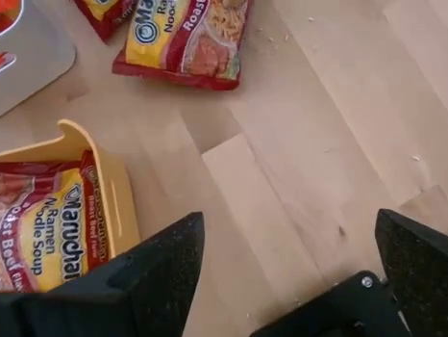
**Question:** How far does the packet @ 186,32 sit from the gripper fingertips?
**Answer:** Approx. 0.208 m

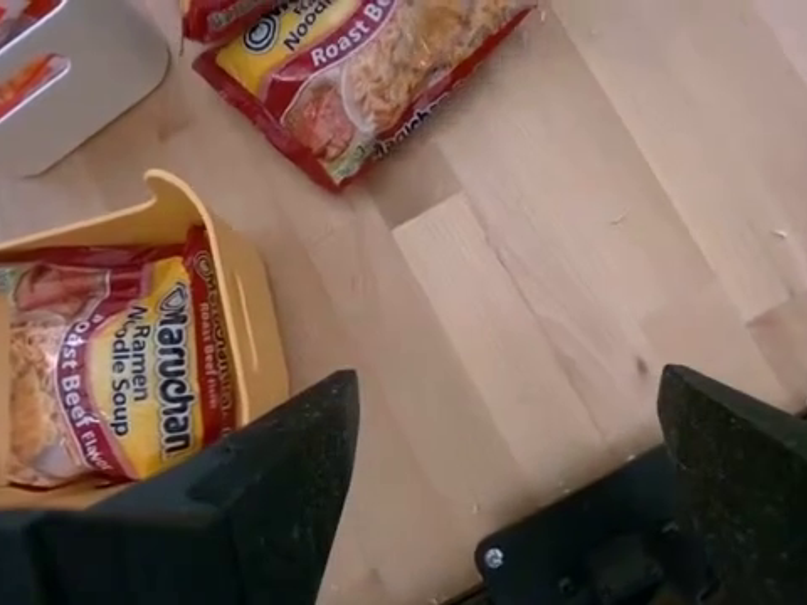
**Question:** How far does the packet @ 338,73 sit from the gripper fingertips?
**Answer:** Approx. 0.208 m

